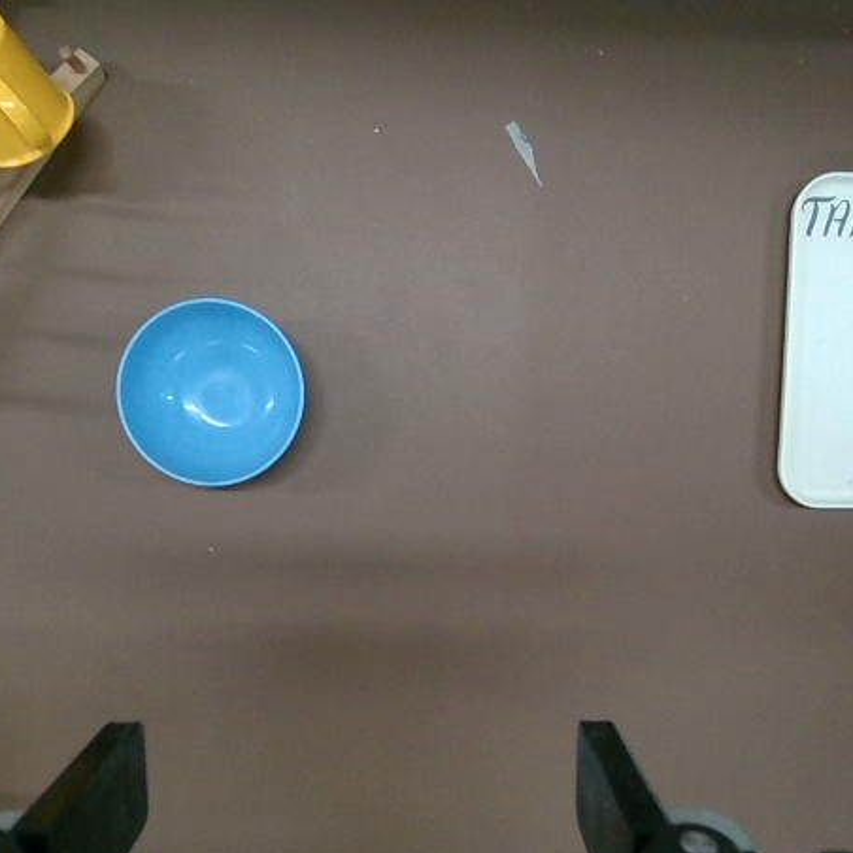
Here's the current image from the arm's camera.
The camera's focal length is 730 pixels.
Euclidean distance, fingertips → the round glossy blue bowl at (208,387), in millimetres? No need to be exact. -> 439
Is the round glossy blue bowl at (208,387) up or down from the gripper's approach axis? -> up
